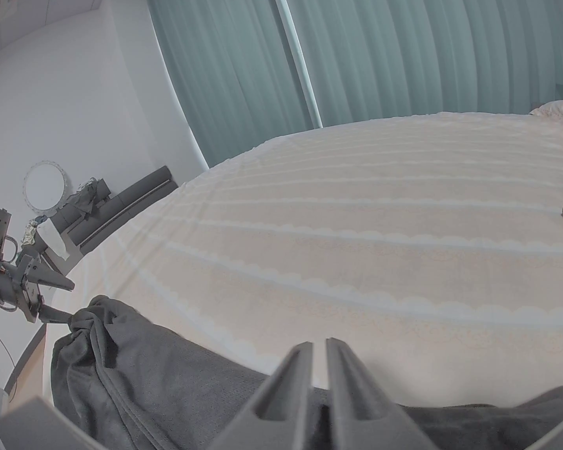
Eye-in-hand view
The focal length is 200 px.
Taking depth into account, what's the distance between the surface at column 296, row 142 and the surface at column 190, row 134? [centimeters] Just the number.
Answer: 189.1
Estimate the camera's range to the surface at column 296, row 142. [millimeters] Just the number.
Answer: 899
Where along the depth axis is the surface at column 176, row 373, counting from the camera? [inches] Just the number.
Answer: 5.3
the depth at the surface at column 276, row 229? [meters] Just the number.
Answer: 0.288
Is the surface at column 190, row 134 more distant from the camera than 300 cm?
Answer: No.
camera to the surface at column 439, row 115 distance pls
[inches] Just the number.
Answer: 25.4
